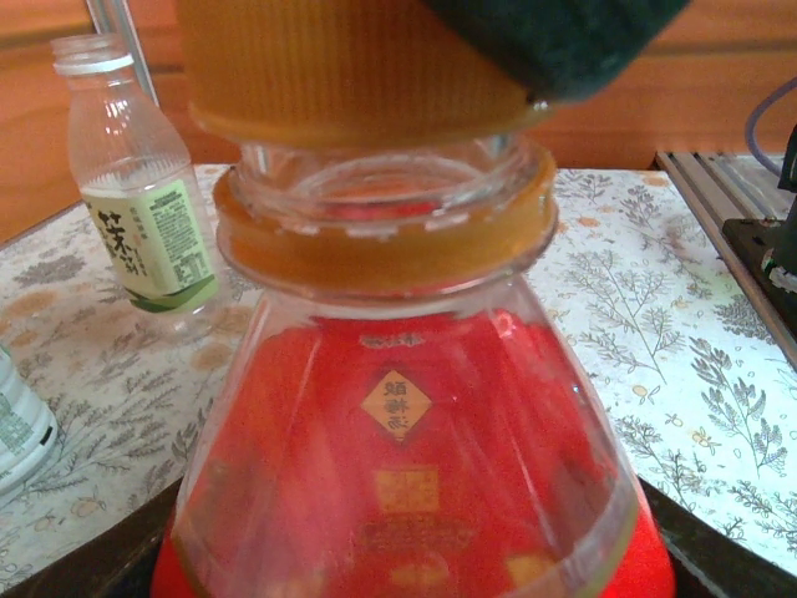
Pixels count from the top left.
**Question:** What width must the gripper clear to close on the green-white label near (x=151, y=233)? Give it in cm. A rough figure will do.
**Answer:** 6 cm.

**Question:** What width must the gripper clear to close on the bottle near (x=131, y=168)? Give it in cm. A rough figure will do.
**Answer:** 7 cm.

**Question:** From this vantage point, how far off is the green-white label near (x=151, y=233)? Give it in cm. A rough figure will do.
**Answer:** 30 cm.

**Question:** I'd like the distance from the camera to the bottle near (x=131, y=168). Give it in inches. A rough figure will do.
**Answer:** 11 in.

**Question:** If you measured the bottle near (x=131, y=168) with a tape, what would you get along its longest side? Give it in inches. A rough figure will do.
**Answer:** 8 in.

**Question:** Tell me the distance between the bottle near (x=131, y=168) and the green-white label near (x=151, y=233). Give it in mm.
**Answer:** 40 mm.

